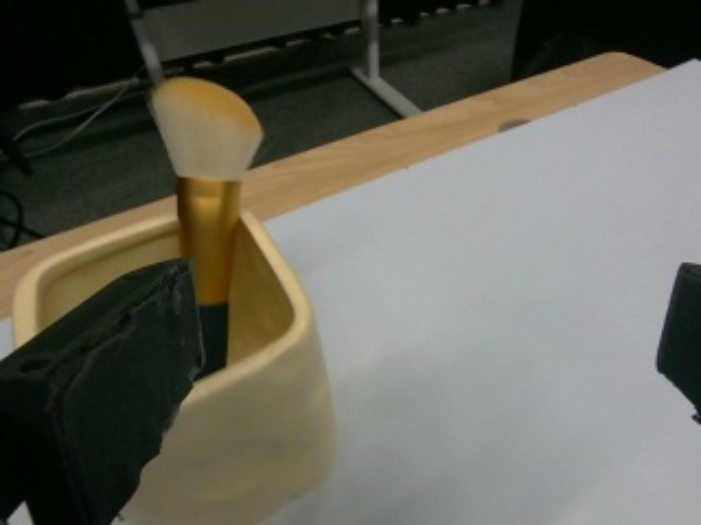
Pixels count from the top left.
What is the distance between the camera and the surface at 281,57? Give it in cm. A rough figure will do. about 202 cm
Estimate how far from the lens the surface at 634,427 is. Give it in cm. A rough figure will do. about 23 cm
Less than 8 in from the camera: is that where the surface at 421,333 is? no
